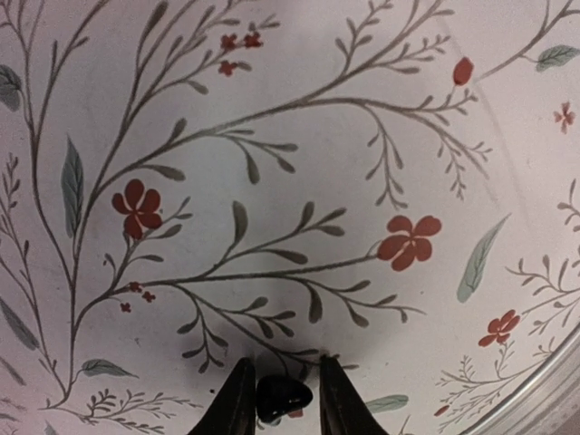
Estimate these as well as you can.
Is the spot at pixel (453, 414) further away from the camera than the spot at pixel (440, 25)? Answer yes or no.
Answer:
Yes
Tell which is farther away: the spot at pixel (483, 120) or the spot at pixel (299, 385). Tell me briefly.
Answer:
The spot at pixel (299, 385), it's more distant.
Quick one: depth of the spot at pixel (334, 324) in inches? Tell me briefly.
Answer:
Estimated at 3.5 in.
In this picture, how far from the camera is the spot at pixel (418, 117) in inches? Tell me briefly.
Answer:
The depth is 2.7 in.
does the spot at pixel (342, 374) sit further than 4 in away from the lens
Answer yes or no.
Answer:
No
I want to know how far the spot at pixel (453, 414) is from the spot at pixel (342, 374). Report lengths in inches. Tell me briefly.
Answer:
Around 3.5 in.
